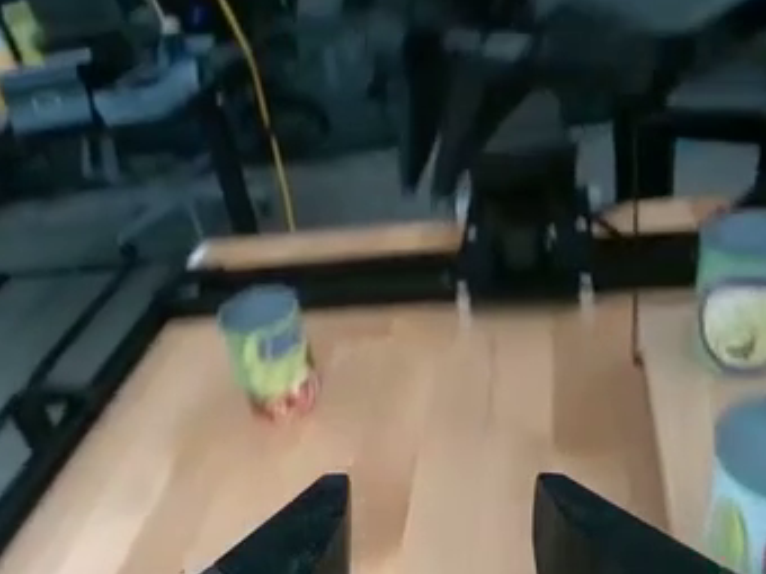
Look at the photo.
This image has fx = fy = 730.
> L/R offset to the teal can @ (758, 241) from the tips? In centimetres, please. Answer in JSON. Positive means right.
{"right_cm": 21.5}
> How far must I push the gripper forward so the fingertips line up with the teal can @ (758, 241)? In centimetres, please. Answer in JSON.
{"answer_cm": 33.0}
